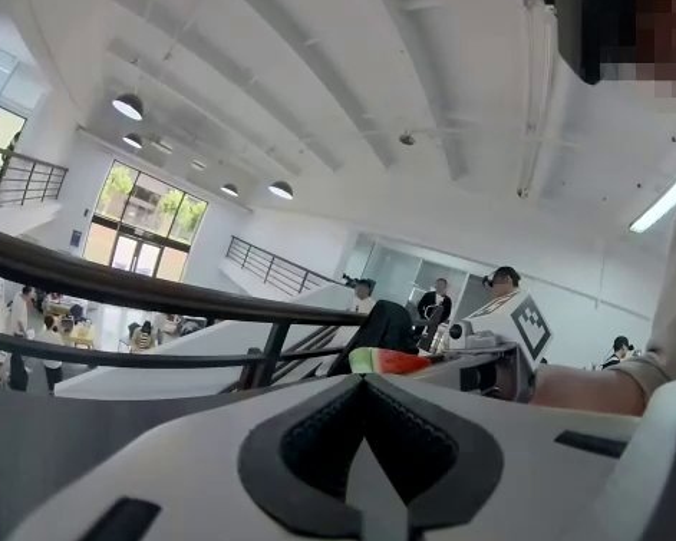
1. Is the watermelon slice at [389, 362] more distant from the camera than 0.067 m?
yes
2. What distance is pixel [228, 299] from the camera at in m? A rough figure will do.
0.6 m
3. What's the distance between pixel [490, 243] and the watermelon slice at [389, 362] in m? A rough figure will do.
3.3 m
